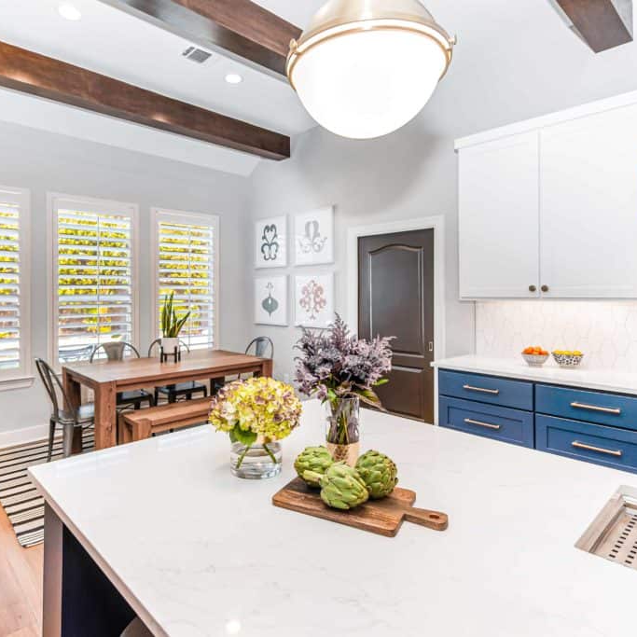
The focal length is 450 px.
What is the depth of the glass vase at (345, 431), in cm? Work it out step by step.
Opposite edges: (344, 397), (344, 463)
True span ~ 18.1 cm
Apparent span = 463 - 397 = 66 px
Distance from the camera = focal length * true span / apparent span = 450 * 18.1 / 66 = 123.4 cm
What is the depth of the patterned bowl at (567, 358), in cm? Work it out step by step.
Opposite edges: (551, 355), (583, 356)
True span ~ 19.8 cm
Apparent span = sqrt((583 - 551)**2 + (356 - 355)**2) = 32 px
Distance from the camera = focal length * true span / apparent span = 450 * 19.8 / 32 = 278.4 cm
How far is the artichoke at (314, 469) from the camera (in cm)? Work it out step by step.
Opposite edges: (323, 446), (302, 481)
True span ~ 10.0 cm
Apparent span = sqrt((323 - 302)**2 + (481 - 446)**2) = 41 px
Distance from the camera = focal length * true span / apparent span = 450 * 10.0 / 41 = 109.8 cm
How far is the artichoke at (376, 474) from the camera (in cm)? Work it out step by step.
Opposite edges: (366, 451), (389, 496)
True span ~ 11.6 cm
Apparent span = sqrt((389 - 366)**2 + (496 - 451)**2) = 51 px
Distance from the camera = focal length * true span / apparent span = 450 * 11.6 / 51 = 102.4 cm
